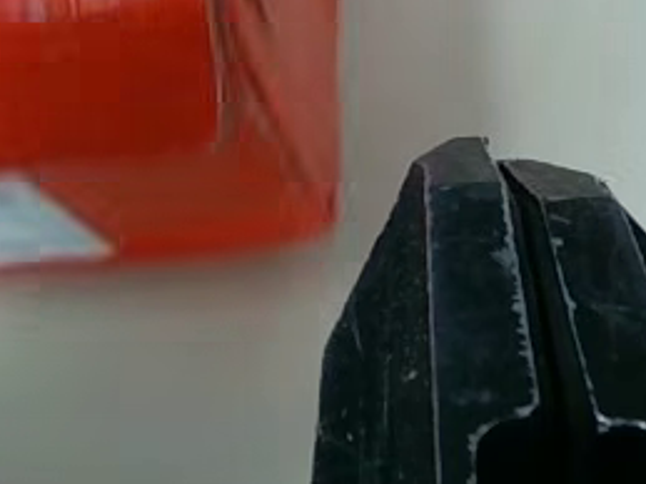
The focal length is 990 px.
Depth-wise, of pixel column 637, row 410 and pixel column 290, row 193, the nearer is pixel column 637, row 410.
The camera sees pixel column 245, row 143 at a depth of 0.107 metres.
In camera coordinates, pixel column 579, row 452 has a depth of 0.061 metres.
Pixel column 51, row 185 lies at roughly 0.117 metres from the camera.
